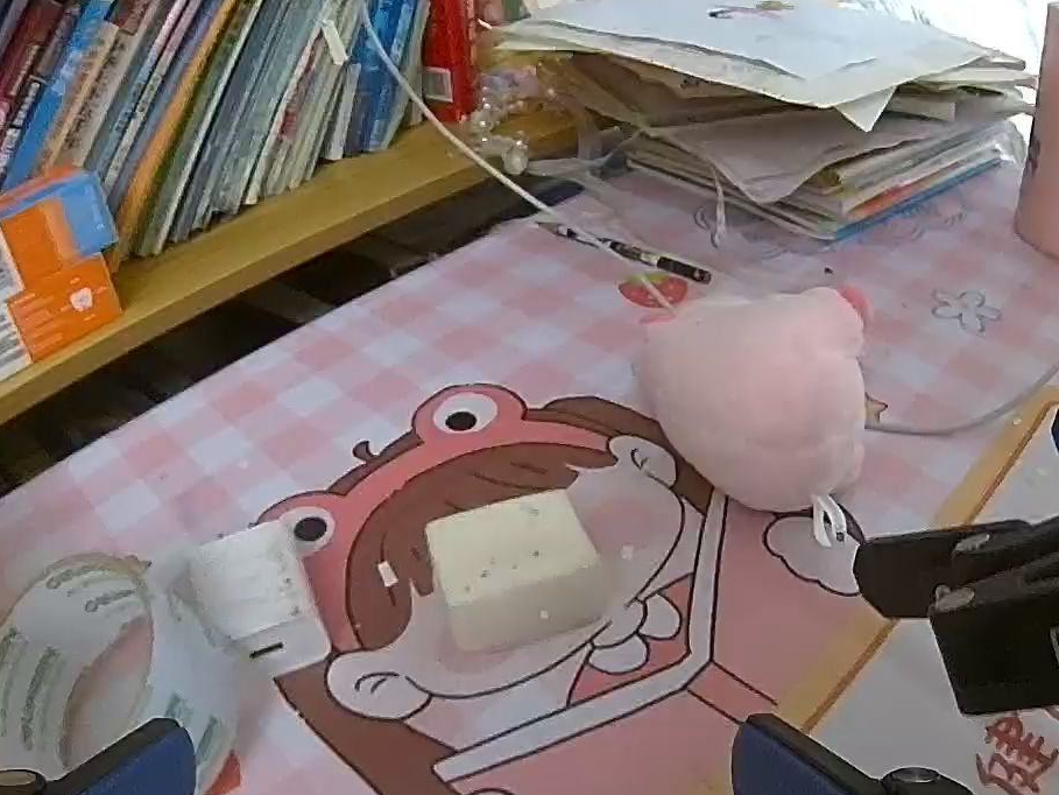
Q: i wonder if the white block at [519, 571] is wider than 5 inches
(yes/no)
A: no
